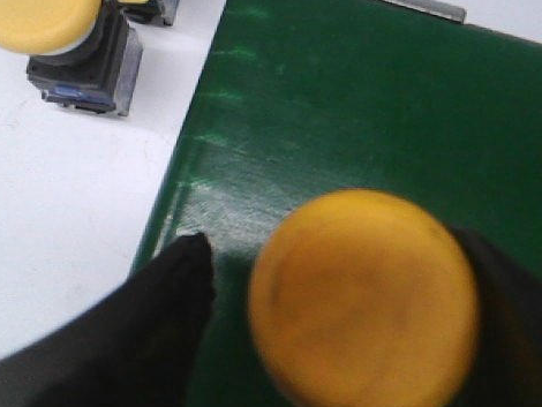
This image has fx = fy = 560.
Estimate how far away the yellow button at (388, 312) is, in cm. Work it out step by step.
True span ≈ 4.0 cm
Edges: (248, 312), (479, 312)
Span in the image = 479 - 248 = 231 px
Depth = focal length · true span / span in the image = 560 · 4.0 / 231 = 9.7 cm
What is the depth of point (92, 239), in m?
0.23
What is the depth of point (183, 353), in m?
0.10
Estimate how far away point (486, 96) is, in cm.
18.5
